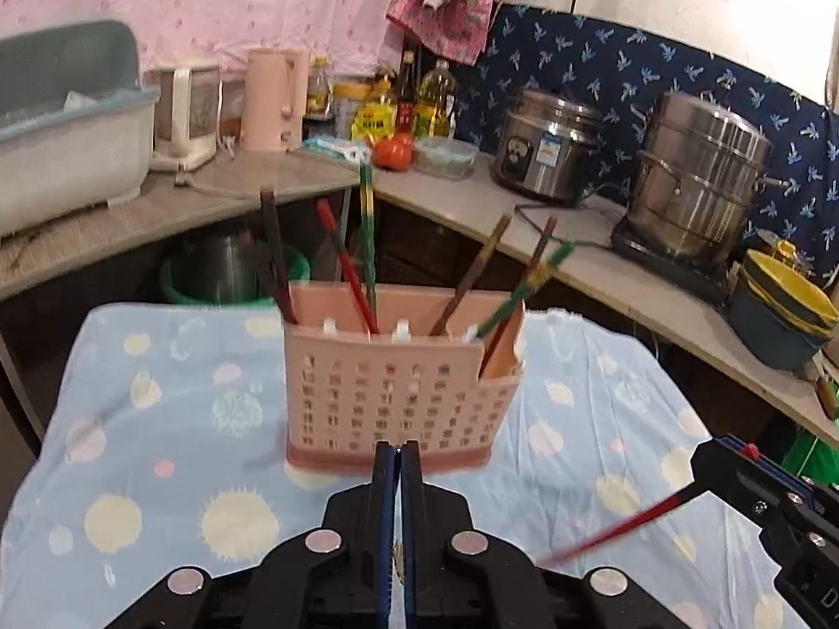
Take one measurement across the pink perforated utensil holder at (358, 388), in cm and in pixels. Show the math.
Physical span: about 17.7 cm
Opposite edges: (285, 375), (519, 384)
Span in pixels = sqrt((519 - 285)^2 + (384 - 375)^2) = 234 px
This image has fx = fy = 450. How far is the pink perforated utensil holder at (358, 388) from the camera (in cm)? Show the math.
Depth = focal length * physical span / span in pixels = 450 * 17.7 / 234 = 34.0 cm
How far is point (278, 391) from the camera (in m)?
0.433
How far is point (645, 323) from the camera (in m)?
0.657
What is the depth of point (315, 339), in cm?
28.8
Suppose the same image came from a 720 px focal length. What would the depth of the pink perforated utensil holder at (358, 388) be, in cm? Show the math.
Depth = focal length * physical span / span in pixels = 720 * 17.7 / 234 = 54.5 cm
